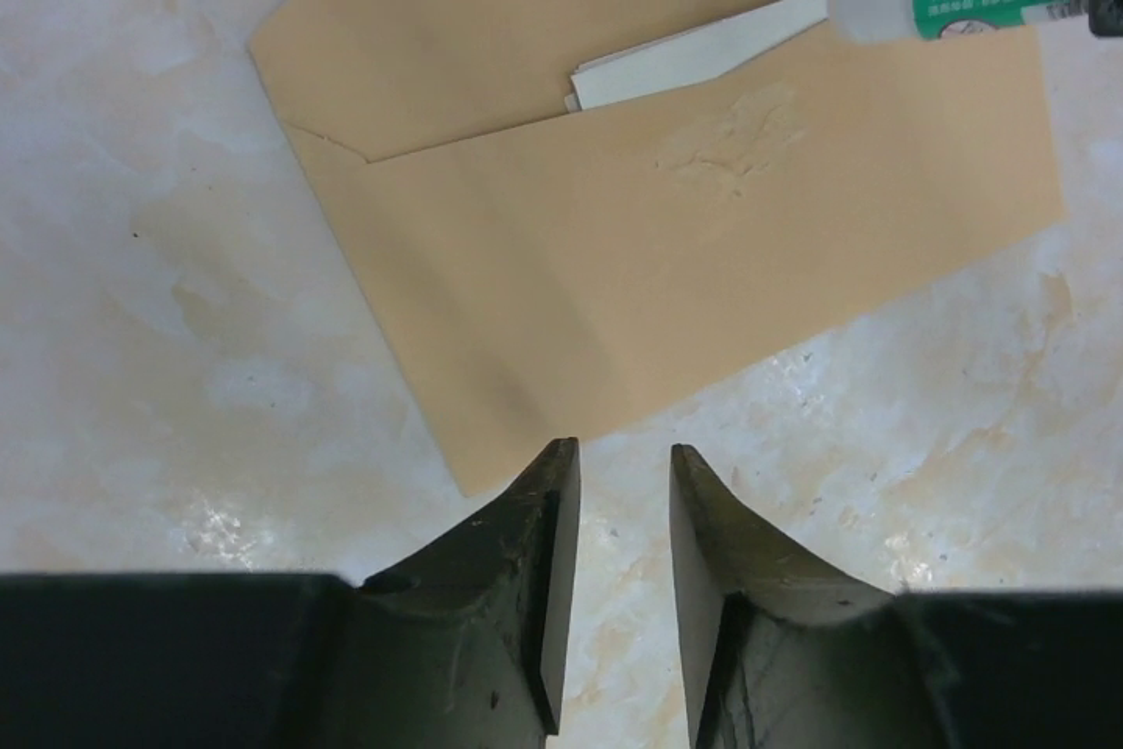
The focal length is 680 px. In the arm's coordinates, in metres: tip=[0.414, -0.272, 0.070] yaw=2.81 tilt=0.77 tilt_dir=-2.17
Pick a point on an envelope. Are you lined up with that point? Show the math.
Envelope: pixel (605, 250)
Going straight down, the gripper lands at: (575, 417)
Offset right in the picture ≈ 0.009 m
Offset up in the picture ≈ 0.048 m
Picture right, in the arm's axes = (cos(yaw), sin(yaw)) = (cos(2.81), sin(2.81)) = (-0.946, 0.326)
Picture up, in the arm's axes = (-sin(yaw), cos(yaw)) = (-0.326, -0.946)
Move = offset right * picture right + offset up * picture up = 0.009 * (-0.946, 0.326) + 0.048 * (-0.326, -0.946) = (-0.024, -0.042) m
New position = tip + move = (0.414, -0.272) + (-0.024, -0.042) = (0.390, -0.314) m
Length of the move = sqrt((-0.024)^2 + (-0.042)^2) = 0.048 m
Lined up (within 0.02 m)? 0.048 >= 0.02, so no
